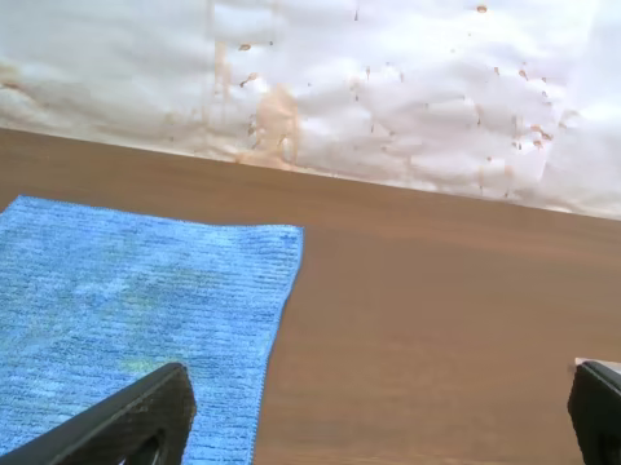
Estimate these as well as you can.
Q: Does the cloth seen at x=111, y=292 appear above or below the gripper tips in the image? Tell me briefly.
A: In the image, the cloth seen at x=111, y=292 is above the gripper tips.
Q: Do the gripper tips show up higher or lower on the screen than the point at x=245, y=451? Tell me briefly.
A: In the photo, the gripper tips appear higher than the point at x=245, y=451.
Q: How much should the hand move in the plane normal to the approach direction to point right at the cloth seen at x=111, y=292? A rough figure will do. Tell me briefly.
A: Move the gripper 23 cm left and 12 cm down.
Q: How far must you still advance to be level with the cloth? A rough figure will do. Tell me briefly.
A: Roughly 20 cm.
